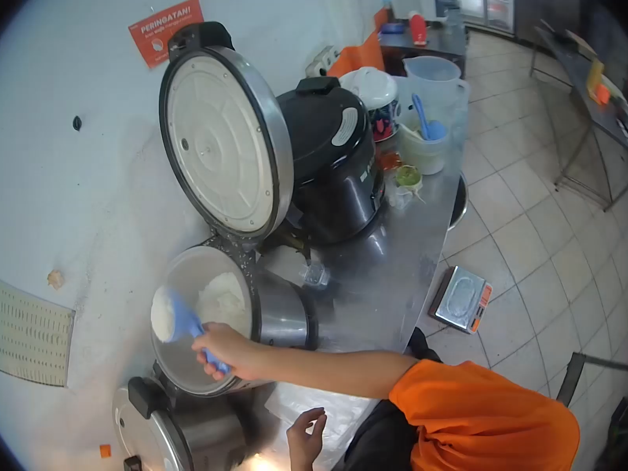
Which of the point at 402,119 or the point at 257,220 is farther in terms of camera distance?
the point at 402,119

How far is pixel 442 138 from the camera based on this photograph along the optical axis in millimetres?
671

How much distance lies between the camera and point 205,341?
280 mm

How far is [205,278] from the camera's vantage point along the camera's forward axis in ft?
2.230

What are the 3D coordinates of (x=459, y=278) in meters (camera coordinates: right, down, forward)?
(0.844, 0.248, 1.200)

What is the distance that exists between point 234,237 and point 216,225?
0.231 feet

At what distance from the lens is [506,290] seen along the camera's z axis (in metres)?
1.096

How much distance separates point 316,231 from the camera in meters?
0.770

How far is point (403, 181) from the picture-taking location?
756 mm

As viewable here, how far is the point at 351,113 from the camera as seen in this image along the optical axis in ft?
1.646

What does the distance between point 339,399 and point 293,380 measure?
0.425 metres

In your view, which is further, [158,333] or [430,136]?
[430,136]

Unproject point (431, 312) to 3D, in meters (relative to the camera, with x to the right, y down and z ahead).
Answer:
(0.663, 0.434, 1.199)

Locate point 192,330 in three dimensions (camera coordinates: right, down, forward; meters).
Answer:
(-0.202, 0.158, 0.342)

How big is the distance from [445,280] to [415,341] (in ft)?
1.309

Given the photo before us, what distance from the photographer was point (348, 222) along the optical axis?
2.428ft

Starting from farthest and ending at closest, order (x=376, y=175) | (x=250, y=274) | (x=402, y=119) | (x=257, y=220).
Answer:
(x=402, y=119), (x=376, y=175), (x=250, y=274), (x=257, y=220)

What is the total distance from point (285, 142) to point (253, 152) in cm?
5.8

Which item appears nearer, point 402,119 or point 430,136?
point 430,136

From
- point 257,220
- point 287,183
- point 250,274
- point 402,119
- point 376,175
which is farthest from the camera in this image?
point 402,119

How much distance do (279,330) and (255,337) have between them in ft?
0.294

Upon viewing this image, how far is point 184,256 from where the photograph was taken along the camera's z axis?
627 millimetres

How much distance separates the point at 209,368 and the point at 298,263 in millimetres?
699
